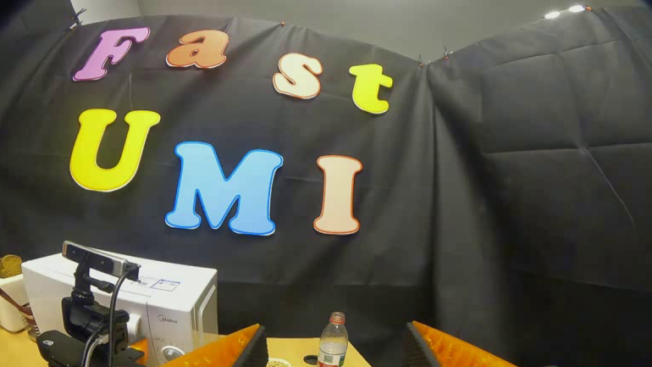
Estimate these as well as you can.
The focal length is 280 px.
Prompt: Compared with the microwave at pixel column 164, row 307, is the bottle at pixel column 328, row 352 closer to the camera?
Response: nope

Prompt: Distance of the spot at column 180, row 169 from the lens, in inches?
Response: 30.1 in

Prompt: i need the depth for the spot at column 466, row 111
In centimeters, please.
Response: 85.8 cm

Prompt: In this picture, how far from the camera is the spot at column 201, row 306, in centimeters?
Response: 42.2 cm

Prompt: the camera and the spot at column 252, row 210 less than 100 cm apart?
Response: yep

